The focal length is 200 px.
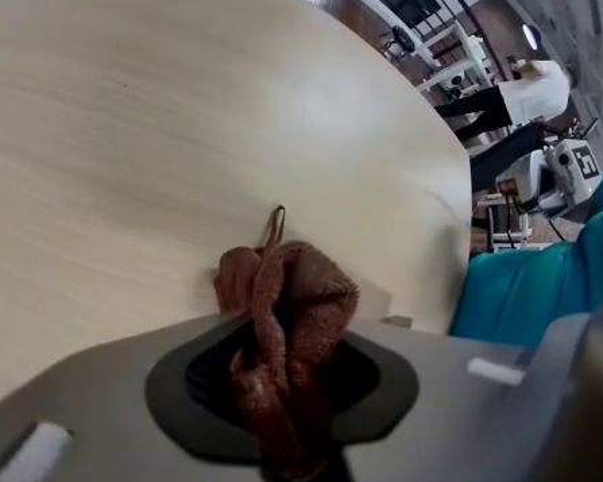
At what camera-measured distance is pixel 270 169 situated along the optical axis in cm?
16.5

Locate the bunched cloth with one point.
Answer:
[283, 326]

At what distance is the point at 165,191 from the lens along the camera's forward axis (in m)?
0.120

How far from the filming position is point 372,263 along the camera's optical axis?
246mm

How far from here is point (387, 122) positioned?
0.261 meters

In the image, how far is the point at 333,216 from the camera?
207 mm

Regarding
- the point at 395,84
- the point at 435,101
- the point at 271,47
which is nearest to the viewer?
the point at 271,47

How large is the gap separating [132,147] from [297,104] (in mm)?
156

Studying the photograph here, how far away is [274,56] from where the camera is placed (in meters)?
0.159

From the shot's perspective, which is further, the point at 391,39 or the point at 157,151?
the point at 391,39

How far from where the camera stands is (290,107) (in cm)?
17.3

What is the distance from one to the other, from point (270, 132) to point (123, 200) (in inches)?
5.18

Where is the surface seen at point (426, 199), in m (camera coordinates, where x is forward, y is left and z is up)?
(0.322, -0.214, 0.065)

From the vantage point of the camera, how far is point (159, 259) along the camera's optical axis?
122 mm

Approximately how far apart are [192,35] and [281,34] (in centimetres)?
10.4

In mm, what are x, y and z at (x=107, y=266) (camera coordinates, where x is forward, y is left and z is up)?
(102, 129, -22)

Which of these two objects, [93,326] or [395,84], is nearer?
[93,326]

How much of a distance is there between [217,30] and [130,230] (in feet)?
0.667
